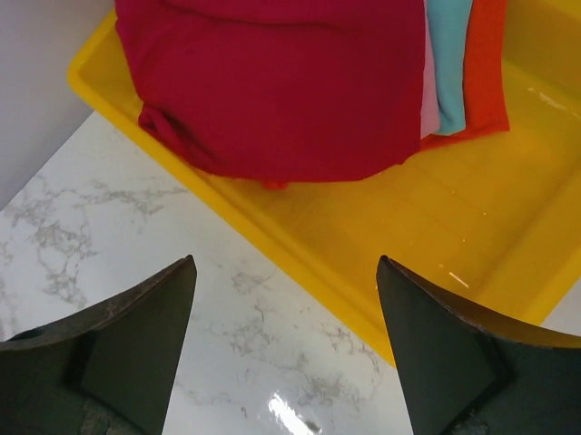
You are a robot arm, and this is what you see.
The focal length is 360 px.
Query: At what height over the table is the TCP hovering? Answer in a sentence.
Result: To bring its tips level with the table, the hand must descend 14.0cm.
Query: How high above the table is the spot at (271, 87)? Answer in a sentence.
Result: Relative to the table, the height of the spot at (271, 87) is 7.0cm.
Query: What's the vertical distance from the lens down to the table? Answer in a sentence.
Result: The camera is 28.7cm above the table.
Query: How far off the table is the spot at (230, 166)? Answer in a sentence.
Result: The spot at (230, 166) is 4.6cm above the table.
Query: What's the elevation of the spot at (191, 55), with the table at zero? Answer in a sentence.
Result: Relative to the table, the height of the spot at (191, 55) is 7.1cm.
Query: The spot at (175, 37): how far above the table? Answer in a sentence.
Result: The spot at (175, 37) is 7.2cm above the table.
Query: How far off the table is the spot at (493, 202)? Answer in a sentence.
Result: Measured up from the table, the spot at (493, 202) is at 0.0cm.
